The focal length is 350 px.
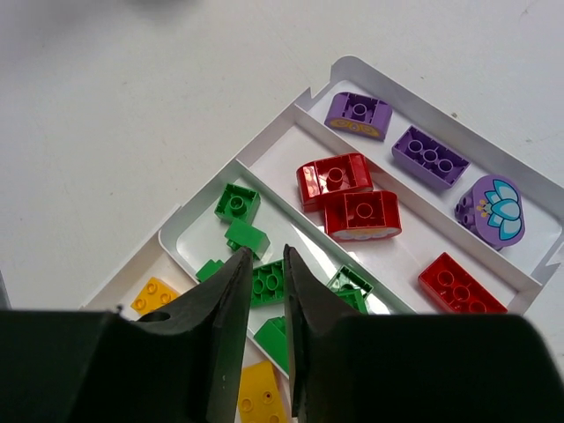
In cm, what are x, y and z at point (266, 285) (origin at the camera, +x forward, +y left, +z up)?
(29.5, 1.3, -5.9)

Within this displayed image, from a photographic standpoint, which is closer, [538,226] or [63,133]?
[538,226]

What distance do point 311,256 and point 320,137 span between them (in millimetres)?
122

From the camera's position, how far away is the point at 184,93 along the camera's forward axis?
1.308ft

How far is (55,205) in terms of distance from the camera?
369mm

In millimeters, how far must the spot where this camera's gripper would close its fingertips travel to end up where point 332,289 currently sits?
145

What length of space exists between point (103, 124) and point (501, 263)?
0.429 meters

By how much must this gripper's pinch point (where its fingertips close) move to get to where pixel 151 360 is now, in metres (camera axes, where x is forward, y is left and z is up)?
(-0.100, 0.013, -0.004)

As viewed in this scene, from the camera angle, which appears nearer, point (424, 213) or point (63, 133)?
point (424, 213)

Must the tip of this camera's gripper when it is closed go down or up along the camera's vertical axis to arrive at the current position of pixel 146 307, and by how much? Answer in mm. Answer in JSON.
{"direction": "down", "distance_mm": 64}

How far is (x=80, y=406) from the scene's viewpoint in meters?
0.037

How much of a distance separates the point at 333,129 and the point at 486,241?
0.176 metres

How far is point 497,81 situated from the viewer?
0.361m

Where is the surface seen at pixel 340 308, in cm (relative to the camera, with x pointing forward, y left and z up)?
(8.4, -1.4, -2.2)

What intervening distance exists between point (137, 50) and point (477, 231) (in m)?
0.432

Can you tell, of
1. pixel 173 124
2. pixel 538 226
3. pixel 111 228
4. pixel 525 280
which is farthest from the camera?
pixel 173 124

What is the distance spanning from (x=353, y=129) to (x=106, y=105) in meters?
0.290

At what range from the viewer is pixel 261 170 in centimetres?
35.2

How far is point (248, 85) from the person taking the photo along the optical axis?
15.46 inches

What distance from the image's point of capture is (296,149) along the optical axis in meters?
0.355

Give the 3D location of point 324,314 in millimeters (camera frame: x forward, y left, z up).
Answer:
(79, -10, -22)

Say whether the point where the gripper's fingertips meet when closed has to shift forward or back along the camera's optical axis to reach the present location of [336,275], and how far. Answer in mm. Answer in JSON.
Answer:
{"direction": "forward", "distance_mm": 140}

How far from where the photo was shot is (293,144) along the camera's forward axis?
0.358 m

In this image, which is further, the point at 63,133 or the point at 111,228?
the point at 63,133

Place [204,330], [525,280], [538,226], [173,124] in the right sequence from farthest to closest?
[173,124], [538,226], [525,280], [204,330]

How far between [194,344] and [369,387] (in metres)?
0.044

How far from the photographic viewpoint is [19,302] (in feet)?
1.108
